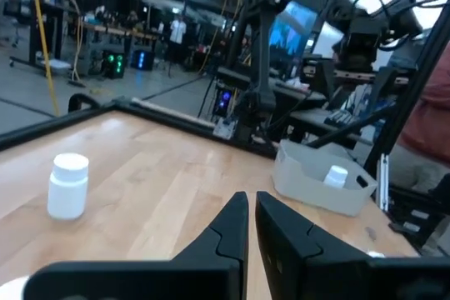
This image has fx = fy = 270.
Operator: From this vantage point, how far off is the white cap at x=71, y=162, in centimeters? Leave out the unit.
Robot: 30.5
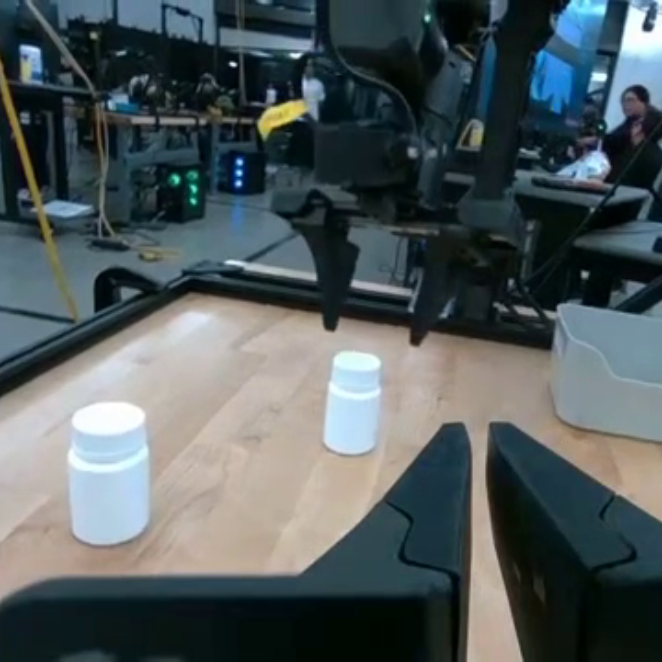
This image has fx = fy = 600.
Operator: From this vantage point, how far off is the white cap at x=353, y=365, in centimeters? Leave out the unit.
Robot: 43.1
